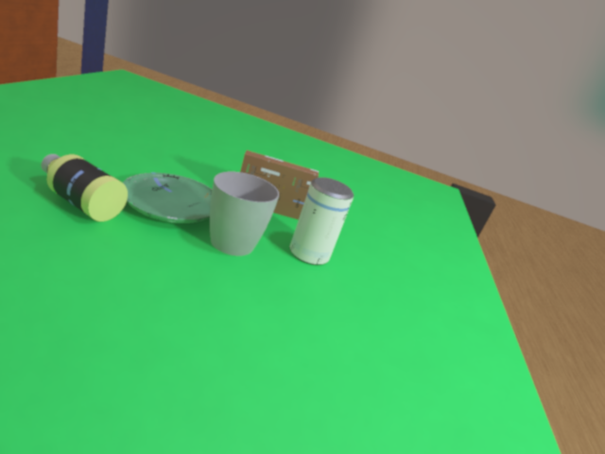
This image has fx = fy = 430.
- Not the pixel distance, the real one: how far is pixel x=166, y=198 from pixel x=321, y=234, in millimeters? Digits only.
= 263
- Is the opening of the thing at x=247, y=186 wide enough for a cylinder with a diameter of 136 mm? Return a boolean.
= False
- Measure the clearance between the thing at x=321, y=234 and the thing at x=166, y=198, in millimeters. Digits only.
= 124
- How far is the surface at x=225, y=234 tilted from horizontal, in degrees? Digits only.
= 79
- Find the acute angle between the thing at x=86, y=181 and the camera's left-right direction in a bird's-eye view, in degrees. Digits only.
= 31
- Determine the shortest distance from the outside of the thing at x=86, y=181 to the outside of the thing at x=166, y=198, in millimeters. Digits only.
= 5
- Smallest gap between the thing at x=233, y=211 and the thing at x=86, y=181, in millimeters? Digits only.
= 118
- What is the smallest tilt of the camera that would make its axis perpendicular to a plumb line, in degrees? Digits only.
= 26
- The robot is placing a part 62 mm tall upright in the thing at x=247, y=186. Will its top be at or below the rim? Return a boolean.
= True
